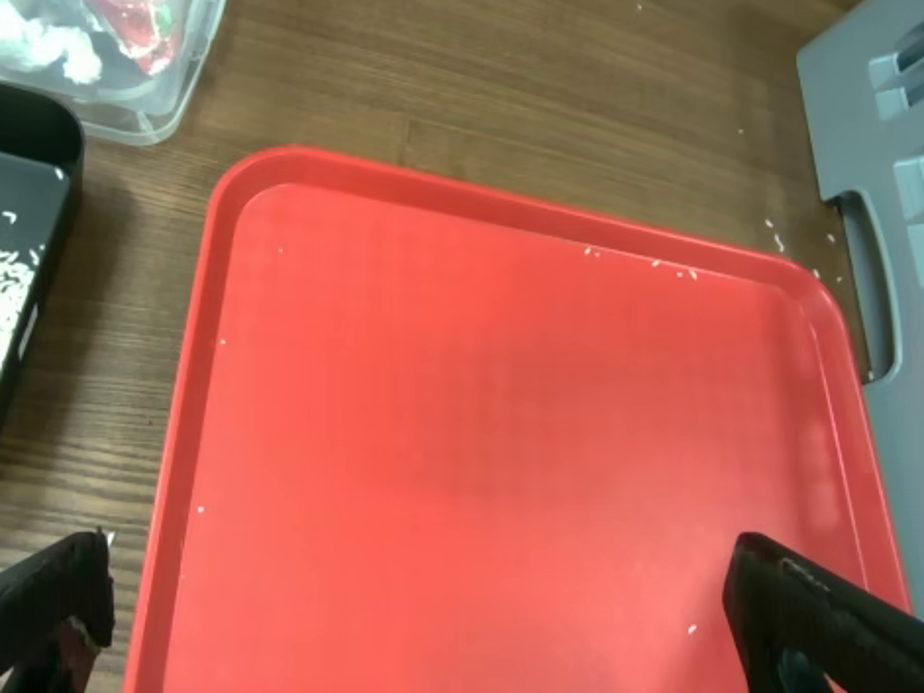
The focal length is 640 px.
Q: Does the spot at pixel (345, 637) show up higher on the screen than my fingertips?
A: No.
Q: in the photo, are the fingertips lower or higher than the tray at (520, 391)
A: Lower.
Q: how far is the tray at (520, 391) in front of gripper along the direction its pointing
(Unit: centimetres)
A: 22.3 centimetres.
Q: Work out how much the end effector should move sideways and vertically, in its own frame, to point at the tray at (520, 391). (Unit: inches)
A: Right by 2.1 inches / down by 4.0 inches.
